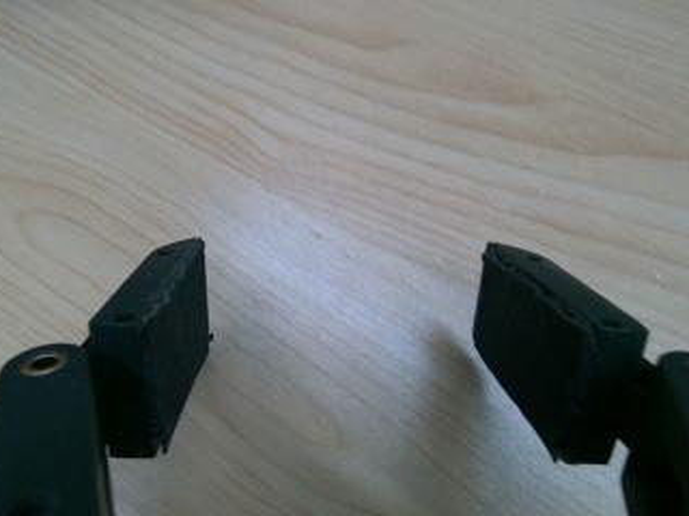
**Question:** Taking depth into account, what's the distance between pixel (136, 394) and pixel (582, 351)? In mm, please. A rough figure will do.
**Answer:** Approximately 64 millimetres.

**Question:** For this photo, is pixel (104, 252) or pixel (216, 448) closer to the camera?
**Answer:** That would be pixel (216, 448).

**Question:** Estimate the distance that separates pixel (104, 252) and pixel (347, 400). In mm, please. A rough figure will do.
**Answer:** Around 73 millimetres, point to point.

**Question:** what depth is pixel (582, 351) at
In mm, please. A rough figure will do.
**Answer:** I'd say 70 millimetres.

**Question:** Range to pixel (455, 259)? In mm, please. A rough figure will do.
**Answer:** Somewhere near 126 millimetres.

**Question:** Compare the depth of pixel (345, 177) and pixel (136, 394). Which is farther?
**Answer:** I'd go with pixel (345, 177).

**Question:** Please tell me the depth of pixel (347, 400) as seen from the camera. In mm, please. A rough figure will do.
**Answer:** About 105 millimetres.

